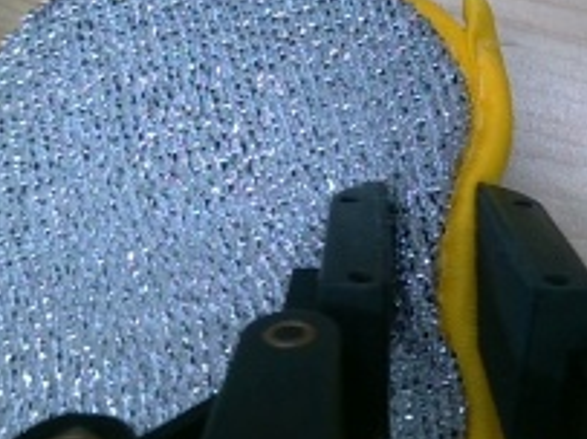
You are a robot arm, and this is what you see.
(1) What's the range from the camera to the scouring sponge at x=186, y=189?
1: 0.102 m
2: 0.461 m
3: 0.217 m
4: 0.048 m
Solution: 1
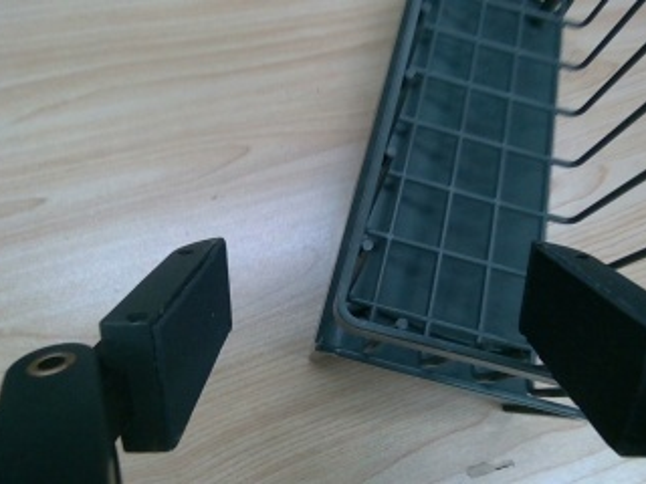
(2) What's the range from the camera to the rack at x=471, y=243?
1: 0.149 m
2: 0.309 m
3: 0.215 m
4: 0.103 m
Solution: 3
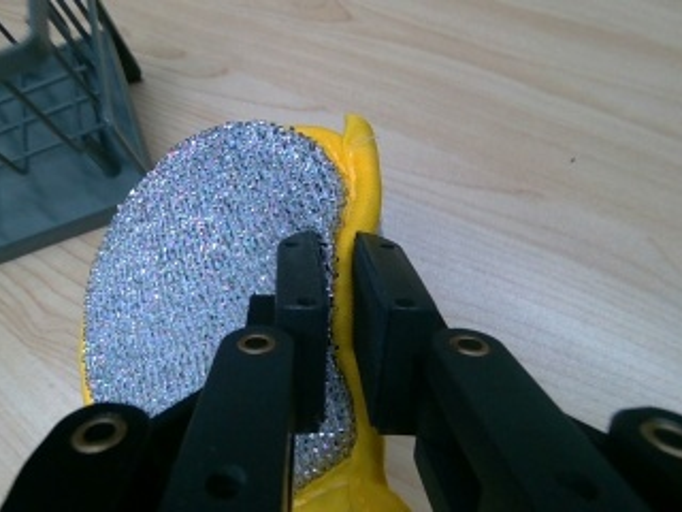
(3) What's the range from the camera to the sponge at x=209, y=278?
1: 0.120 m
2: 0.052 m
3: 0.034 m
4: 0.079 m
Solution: 1
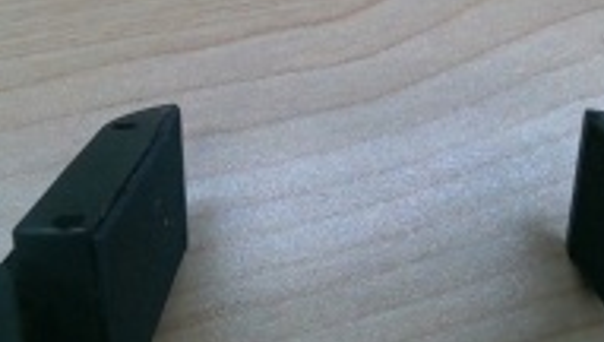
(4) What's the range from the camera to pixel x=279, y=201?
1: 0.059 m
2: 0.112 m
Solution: 2
